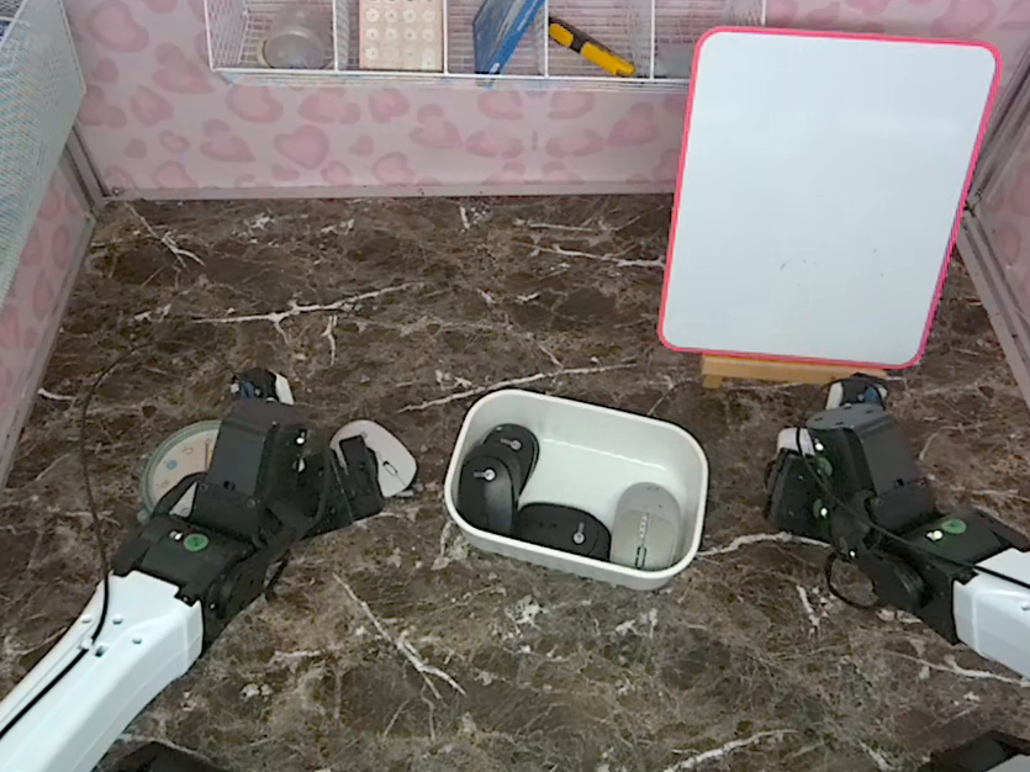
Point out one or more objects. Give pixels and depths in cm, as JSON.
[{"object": "white board pink frame", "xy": [820, 199], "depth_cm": 92.7}, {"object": "blue book", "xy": [507, 14], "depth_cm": 92.7}, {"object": "yellow utility knife", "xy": [600, 56], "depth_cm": 99.8}, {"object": "pink white calculator", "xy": [401, 0], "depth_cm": 96.6}, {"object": "clear tape roll", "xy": [288, 48], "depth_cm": 99.2}]
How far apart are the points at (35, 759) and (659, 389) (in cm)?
72.2
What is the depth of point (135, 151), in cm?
121.8
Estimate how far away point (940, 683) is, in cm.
83.6
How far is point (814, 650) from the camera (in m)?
0.85
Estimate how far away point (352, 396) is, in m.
1.04
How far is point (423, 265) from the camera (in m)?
1.16
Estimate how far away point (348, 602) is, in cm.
88.9
